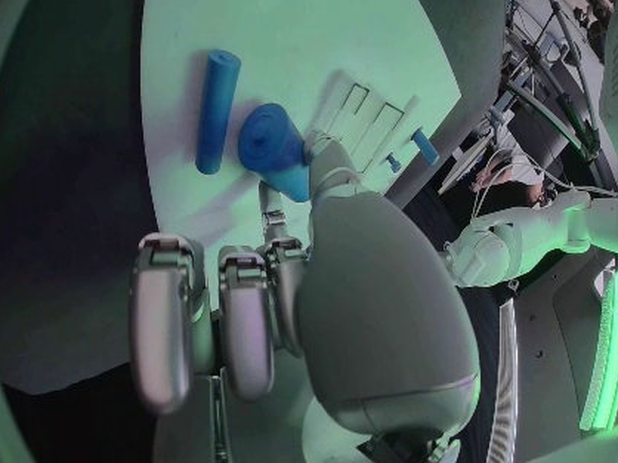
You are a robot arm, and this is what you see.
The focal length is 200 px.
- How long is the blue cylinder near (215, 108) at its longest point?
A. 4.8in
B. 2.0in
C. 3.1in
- B
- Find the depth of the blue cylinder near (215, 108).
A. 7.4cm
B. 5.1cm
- A
